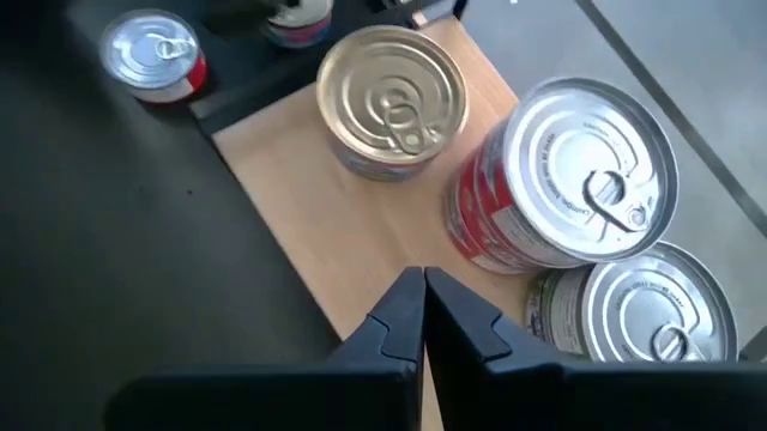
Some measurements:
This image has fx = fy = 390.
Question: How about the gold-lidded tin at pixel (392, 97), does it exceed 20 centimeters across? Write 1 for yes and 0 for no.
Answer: 0

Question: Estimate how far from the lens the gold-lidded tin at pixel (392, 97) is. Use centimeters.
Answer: Looks like 22.0 centimeters.

